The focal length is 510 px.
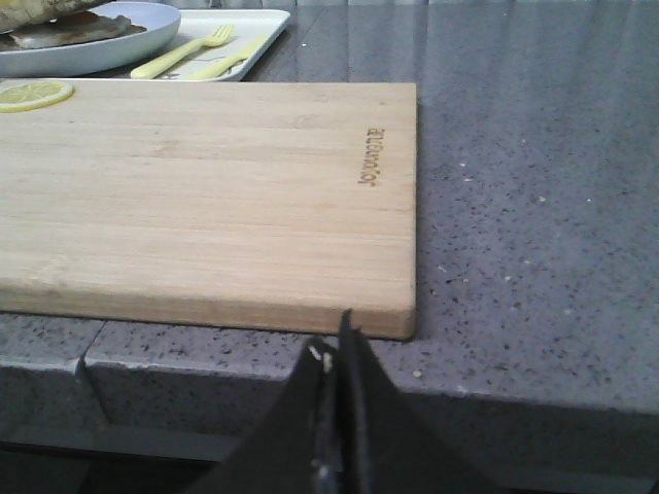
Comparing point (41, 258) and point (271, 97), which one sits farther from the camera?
point (271, 97)

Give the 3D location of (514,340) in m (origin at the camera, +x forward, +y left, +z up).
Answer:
(0.185, -0.068, -0.038)

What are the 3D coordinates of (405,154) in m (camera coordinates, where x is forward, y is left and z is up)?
(0.275, -0.043, 0.044)

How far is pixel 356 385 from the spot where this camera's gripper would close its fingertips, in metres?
0.028

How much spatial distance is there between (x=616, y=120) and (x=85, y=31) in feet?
1.401

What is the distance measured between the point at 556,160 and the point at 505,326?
15.0 centimetres

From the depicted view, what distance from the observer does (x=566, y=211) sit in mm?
253

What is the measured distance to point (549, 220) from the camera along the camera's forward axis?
24.7cm

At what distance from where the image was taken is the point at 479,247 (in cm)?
23.1

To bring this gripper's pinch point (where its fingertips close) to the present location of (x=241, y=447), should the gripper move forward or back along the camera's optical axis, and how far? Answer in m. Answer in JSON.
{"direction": "back", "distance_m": 0.044}

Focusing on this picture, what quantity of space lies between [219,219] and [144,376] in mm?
76

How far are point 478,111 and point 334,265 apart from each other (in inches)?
8.68

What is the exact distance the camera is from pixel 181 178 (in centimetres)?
26.4

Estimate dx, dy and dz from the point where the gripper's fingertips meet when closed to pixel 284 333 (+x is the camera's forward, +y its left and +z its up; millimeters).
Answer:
(74, 19, -5)

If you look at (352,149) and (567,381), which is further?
(352,149)

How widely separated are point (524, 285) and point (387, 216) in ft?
0.208

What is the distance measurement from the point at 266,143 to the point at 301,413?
230mm

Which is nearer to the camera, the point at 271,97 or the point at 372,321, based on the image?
the point at 372,321

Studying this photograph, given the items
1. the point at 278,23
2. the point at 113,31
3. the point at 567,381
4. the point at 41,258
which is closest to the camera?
the point at 567,381

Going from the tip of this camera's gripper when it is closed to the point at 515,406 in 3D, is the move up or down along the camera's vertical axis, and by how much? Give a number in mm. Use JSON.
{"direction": "down", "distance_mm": 23}

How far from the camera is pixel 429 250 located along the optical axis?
230mm

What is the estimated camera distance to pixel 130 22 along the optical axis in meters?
0.495

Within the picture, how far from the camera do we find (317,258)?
203 mm

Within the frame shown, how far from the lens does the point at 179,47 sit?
1.601 ft

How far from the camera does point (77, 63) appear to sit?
421mm

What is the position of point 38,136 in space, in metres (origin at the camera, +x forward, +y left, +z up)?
(0.316, 0.177, 0.061)

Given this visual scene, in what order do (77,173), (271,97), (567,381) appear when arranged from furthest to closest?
(271,97), (77,173), (567,381)
